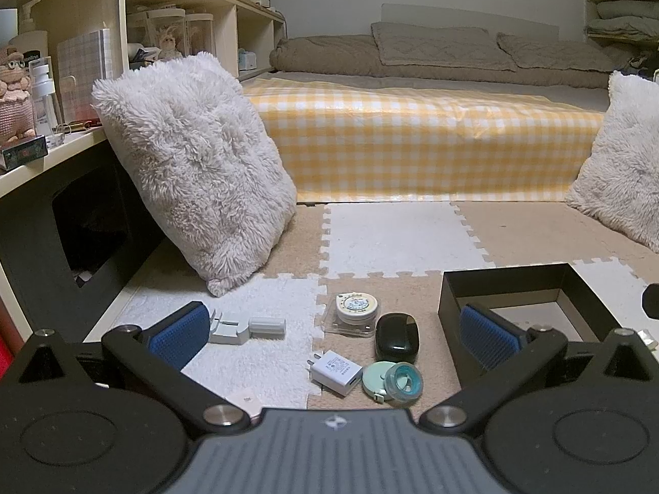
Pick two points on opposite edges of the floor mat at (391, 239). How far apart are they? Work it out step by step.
Real size ≈ 29.0 cm
Edges: (325, 241), (476, 238)
Size in the image = √((476 - 325)² + (241 - 238)²) = 151 px
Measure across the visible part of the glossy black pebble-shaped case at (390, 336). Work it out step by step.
Real size ≈ 5.3 cm
Edges: (374, 335), (419, 339)
Size in the image = √((419 - 374)² + (339 - 335)²) = 45 px
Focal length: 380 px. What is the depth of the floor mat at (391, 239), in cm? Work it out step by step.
Depth = focal length × real size / size in the image = 380 × 29.0 / 151 = 73.0 cm
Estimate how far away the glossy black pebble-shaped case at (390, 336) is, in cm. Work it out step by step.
Depth = focal length × real size / size in the image = 380 × 5.3 / 45 = 44.8 cm
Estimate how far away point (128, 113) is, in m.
0.429
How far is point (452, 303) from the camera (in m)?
0.427
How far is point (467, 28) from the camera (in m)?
1.938
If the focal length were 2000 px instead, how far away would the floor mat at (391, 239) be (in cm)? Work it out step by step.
Depth = focal length × real size / size in the image = 2000 × 29.0 / 151 = 384.1 cm
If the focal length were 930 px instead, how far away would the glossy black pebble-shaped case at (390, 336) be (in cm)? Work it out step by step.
Depth = focal length × real size / size in the image = 930 × 5.3 / 45 = 109.5 cm
